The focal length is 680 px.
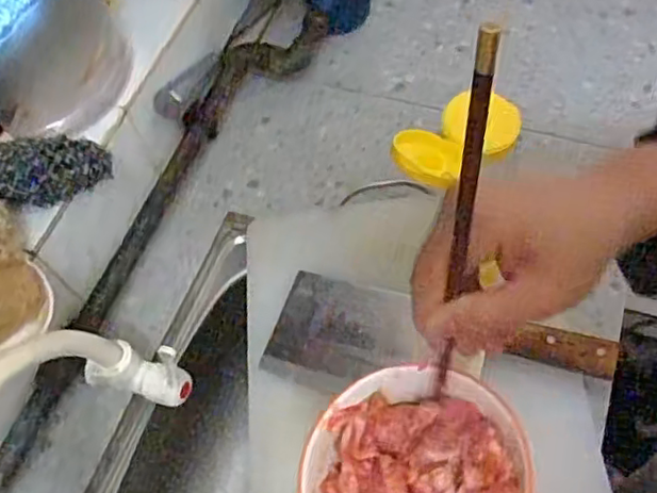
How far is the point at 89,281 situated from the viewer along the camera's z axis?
0.60m

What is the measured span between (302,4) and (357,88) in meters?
0.11

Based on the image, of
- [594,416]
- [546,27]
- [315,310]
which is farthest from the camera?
[546,27]

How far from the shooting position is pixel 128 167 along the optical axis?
24.65 inches

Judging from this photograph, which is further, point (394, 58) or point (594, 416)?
point (394, 58)

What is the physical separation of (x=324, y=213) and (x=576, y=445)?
30.6cm

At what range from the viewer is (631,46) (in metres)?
0.76

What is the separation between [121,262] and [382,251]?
0.23 m

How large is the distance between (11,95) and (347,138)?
31.1 cm

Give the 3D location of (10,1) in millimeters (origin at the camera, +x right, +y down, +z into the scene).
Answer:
(-215, -166, 478)

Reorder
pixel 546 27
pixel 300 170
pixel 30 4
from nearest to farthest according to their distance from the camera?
pixel 30 4 → pixel 300 170 → pixel 546 27

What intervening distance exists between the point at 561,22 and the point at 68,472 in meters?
0.70

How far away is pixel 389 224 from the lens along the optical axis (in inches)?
25.19

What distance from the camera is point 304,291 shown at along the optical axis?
24.56 inches

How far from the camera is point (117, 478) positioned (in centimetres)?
59.7

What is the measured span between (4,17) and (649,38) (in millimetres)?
663

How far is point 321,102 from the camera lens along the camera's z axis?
0.72 meters

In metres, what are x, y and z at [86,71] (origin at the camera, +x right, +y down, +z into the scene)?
(-0.194, -0.141, 0.563)

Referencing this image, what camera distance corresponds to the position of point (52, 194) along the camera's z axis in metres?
0.54

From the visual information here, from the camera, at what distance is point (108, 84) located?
584mm

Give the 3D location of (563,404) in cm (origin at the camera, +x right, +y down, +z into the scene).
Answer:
(20.1, 13.5, 56.4)

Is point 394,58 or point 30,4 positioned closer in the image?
point 30,4
